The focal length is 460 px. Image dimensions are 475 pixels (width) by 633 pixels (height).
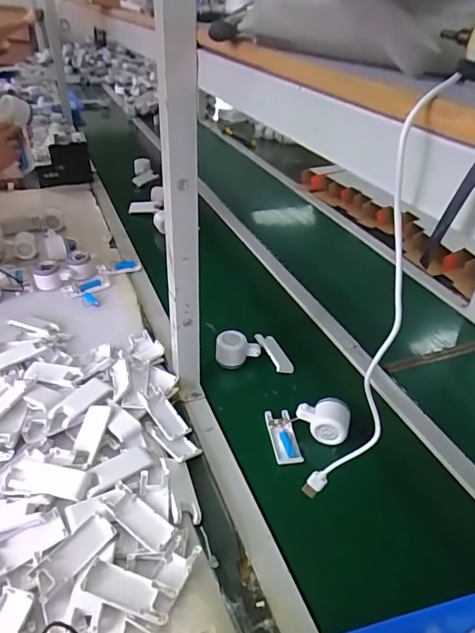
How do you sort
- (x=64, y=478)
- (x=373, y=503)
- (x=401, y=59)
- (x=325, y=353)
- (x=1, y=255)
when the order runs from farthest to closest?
1. (x=1, y=255)
2. (x=325, y=353)
3. (x=373, y=503)
4. (x=64, y=478)
5. (x=401, y=59)

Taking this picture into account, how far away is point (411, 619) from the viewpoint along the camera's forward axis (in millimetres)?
464

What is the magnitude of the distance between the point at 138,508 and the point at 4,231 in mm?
903

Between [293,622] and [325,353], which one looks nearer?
[293,622]

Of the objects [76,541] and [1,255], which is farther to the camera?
[1,255]

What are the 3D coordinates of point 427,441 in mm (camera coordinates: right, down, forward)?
(311, 203, 750)

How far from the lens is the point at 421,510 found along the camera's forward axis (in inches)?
28.61

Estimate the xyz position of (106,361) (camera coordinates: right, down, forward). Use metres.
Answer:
(-0.230, 0.079, 0.804)

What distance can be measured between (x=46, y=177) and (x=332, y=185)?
37.49 inches

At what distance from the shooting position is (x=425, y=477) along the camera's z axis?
2.422 ft

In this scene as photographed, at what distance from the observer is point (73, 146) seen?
1.378 m

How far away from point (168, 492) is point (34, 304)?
1.844ft

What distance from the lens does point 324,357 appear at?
0.864m

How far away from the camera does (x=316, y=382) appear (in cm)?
81.5

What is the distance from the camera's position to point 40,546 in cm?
54.3

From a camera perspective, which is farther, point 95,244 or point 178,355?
point 95,244

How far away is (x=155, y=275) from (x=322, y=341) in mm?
535

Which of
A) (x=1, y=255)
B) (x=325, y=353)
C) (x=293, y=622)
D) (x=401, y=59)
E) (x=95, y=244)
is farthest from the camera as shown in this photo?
(x=95, y=244)

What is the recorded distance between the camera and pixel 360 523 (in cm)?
74.2

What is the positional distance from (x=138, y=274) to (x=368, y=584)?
0.770 m

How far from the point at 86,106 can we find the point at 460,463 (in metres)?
2.595

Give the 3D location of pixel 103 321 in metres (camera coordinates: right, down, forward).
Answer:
(-0.278, 0.010, 0.947)

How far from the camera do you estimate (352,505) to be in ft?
2.468
